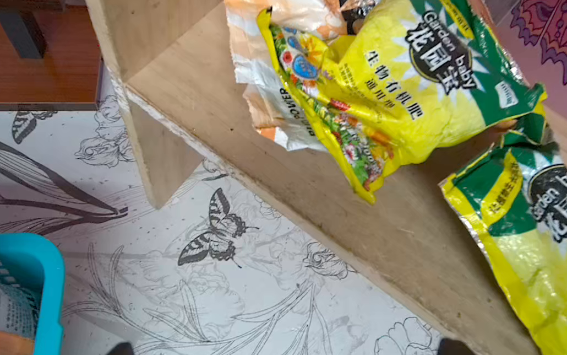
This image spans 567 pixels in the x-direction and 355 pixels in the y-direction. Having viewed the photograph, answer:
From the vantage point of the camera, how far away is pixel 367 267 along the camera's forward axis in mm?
212

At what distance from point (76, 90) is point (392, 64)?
1.294 ft

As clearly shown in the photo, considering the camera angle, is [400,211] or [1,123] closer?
[400,211]

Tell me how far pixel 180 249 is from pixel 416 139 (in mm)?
296

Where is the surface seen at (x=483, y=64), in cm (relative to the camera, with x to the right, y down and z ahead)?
(11.0, -5.8, 19.8)

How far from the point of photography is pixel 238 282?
15.98 inches

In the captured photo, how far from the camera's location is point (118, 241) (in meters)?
0.399

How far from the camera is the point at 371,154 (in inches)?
6.87

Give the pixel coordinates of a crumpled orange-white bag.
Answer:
[286,17]

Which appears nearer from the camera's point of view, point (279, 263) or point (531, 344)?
point (531, 344)

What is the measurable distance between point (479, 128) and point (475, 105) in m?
0.015

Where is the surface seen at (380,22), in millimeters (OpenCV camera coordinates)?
(53, -79, 197)

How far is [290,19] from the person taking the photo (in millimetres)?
230

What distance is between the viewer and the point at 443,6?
0.671 feet

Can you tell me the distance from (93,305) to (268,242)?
0.183 meters

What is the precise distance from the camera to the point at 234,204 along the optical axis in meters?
0.439

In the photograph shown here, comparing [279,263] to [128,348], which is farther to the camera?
[279,263]

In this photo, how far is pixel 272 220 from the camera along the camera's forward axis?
0.440 m
